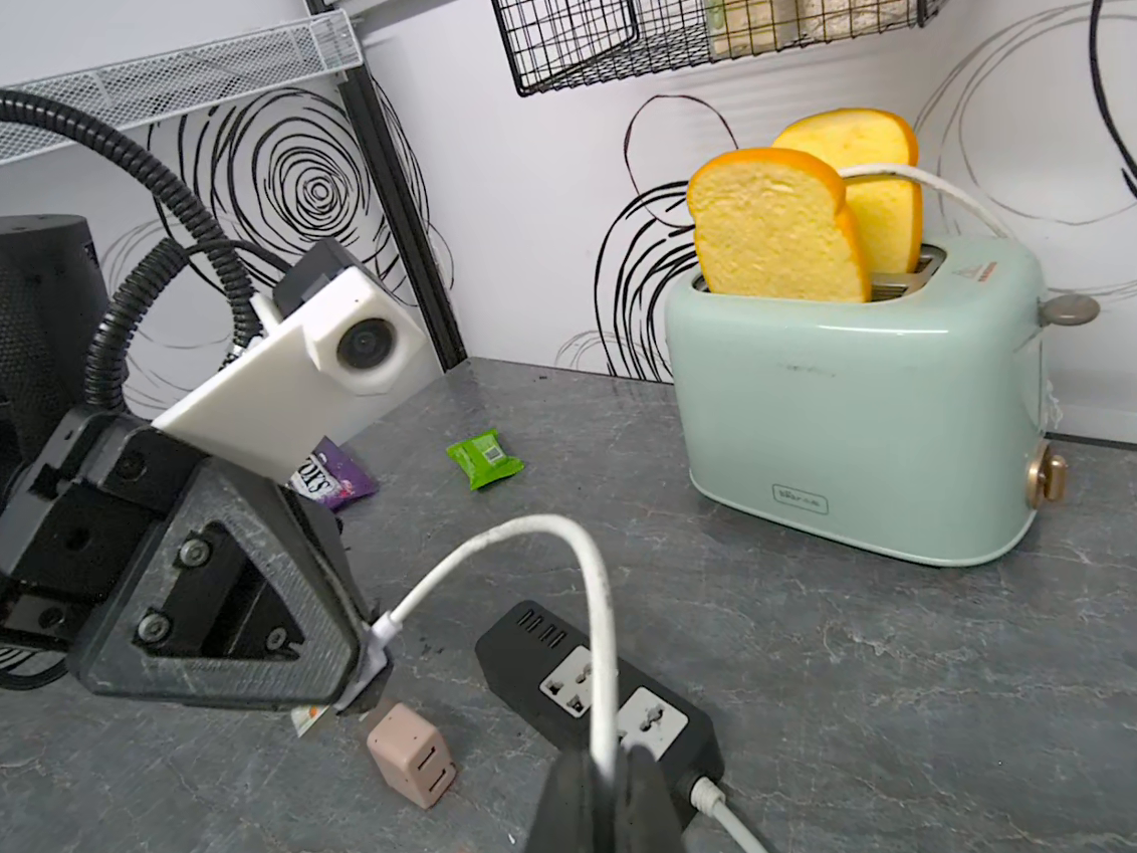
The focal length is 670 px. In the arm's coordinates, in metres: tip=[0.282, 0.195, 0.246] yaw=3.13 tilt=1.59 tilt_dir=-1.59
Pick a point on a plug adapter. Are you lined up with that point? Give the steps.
Plug adapter: at (536, 665)
Spot straight below the gripper: (606, 781)
Error right in the picture ≈ -0.094 m
Error up in the picture ≈ 0.228 m
Picture right, in the arm's axes = (cos(yaw), sin(yaw)) = (cos(3.13), sin(3.13)) = (-1.000, 0.012)
Picture up, in the arm's axes = (-sin(yaw), cos(yaw)) = (-0.012, -1.000)
Move = error right × picture right + error up × picture up = -0.094 × (-1.000, 0.012) + 0.228 × (-0.012, -1.000) = (0.091, -0.229) m
Target = tip + move = (0.282, 0.195) + (0.091, -0.229) = (0.373, -0.034) m
Length of the move = √(0.091² + (-0.229)²) = 0.246 m
Lined up (within 0.02 m)? 0.246 ≥ 0.02, so no
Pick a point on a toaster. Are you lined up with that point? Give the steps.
Toaster: at (858, 414)
Spot straight below the gripper: (606, 781)
Error right in the picture ≈ 0.116 m
Error up in the picture ≈ 0.278 m
Picture right, in the arm's axes = (cos(yaw), sin(yaw)) = (cos(3.13), sin(3.13)) = (-1.000, 0.012)
Picture up, in the arm's axes = (-sin(yaw), cos(yaw)) = (-0.012, -1.000)
Move = error right × picture right + error up × picture up = 0.116 × (-1.000, 0.012) + 0.278 × (-0.012, -1.000) = (-0.119, -0.277) m
Target = tip + move = (0.282, 0.195) + (-0.119, -0.277) = (0.163, -0.082) m
Length of the move = √((-0.119)² + (-0.277)²) = 0.301 m
Lined up (within 0.02 m)? 0.301 ≥ 0.02, so no
